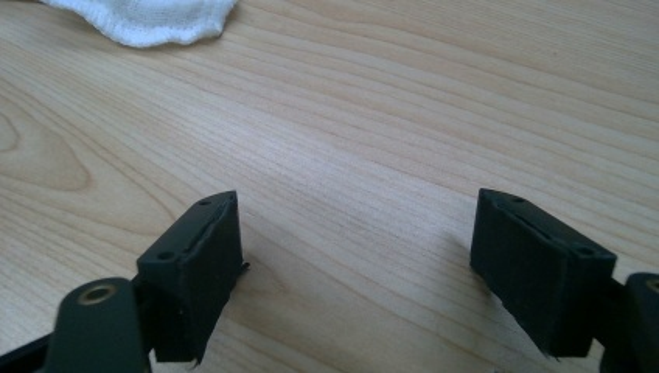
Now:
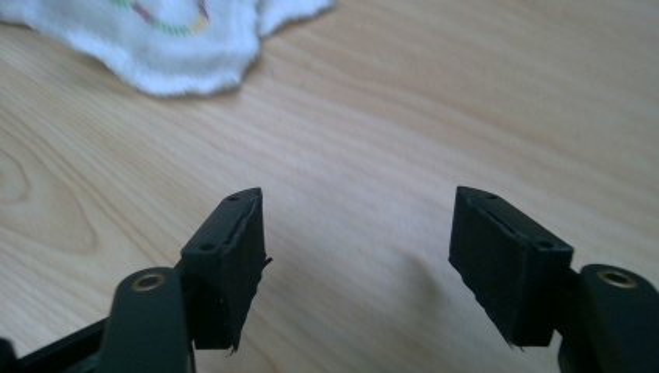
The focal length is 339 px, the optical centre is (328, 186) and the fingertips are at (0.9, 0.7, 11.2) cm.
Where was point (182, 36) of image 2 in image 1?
out of view
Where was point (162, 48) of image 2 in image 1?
[141, 1]
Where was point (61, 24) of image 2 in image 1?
out of view
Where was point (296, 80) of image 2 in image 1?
[276, 26]
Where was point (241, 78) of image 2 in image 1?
[222, 27]
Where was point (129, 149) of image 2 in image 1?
[116, 97]
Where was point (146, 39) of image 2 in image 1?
out of view
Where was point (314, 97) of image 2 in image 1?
[295, 39]
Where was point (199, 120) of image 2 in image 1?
[184, 67]
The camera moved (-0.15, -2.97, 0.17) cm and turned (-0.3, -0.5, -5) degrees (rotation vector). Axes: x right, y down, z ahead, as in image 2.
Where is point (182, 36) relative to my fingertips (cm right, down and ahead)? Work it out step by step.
In image 1: out of view, so can't triangulate
Depth ≈ 15.4 cm
Right of the camera = (x − centre x) × depth ÷ focal length = (182 − 328) × 15.4 ÷ 339 = -6.6 cm
Down from the camera = (y − centre y) × depth ÷ focal length = (36 − 186) × 15.4 ÷ 339 = -6.8 cm
Offset = (right, down, depth) − fingertips = (-6.6, -6.8, 15.4) − (0.9, 0.7, 11.2) = (-7.5, -7.5, 4.2) cm
If I closed now, would that point be between the fingertips? no
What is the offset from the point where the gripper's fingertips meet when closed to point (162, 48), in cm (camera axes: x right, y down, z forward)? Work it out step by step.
In image 1: (141, 1)
Lens distortion: small
Corrected for the turn = (141, 1) rotated by (0.3, 0.5, 5) degrees = (161, -16)
Disparity in y = -16 − 48 = -64 px
Pixels from centre = -16 − 186 = -202 px
Depth = (focal length × move down − pixels from centre × move ahead) ÷ disparity = (339 × (-2.97) − (-202) × 0.17) ÷ (-64) = (-1006.83 − (-34.34)) ÷ (-64) = -972.49 ÷ (-64) = 15.2 cm
Right of the camera = (x − centre x) × depth ÷ focal length = (162 − 328) × 15.2 ÷ 339 = -7.4 cm
Down from the camera = (y − centre y) × depth ÷ focal length = (48 − 186) × 15.2 ÷ 339 = -6.2 cm
Offset = (right, down, depth) − fingertips = (-7.4, -6.2, 15.2) − (0.9, 0.7, 11.2) = (-8.3, -6.9, 4.0) cm
If I closed now, would that point be between the fingertips? no
